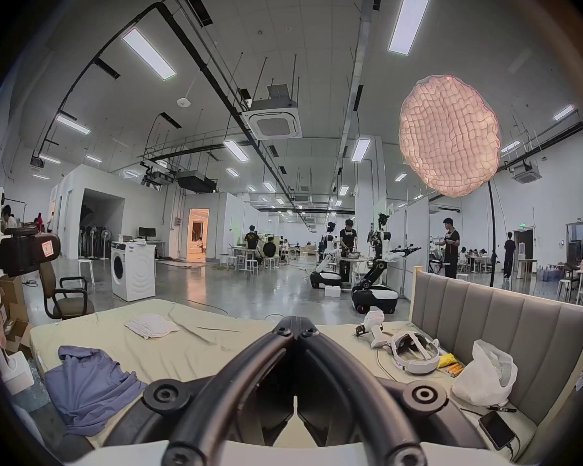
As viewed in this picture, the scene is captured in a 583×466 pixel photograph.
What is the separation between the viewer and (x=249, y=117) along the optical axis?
3045mm

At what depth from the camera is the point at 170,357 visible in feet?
1.845

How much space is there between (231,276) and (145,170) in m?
5.978

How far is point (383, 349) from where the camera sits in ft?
2.407

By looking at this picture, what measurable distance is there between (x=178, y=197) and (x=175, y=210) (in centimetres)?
59.3

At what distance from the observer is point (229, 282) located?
14.171 ft

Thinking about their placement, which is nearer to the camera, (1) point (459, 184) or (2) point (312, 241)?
(1) point (459, 184)

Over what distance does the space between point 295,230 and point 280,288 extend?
4084mm

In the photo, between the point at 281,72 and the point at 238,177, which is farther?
the point at 238,177

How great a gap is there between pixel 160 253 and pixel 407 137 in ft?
28.538

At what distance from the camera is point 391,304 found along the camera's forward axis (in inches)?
94.20

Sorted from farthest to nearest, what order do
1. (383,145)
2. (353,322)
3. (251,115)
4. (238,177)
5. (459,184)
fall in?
1. (238,177)
2. (383,145)
3. (251,115)
4. (353,322)
5. (459,184)

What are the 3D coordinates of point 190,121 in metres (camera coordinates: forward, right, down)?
(5.411, -3.701, -4.077)

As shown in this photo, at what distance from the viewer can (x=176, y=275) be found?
435.2 cm

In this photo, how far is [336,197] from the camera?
7.906 m

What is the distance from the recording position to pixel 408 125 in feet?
3.522

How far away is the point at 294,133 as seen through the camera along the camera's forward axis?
3.541m

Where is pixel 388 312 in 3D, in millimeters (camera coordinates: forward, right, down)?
(2404, 1452, 1202)

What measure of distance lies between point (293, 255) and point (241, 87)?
248.09 inches

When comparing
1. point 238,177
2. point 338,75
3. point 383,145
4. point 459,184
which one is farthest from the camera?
point 238,177

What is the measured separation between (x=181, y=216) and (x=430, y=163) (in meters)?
8.638

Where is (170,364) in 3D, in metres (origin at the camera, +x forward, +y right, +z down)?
(0.517, -0.486, 0.512)

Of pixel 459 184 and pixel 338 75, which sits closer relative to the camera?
pixel 459 184
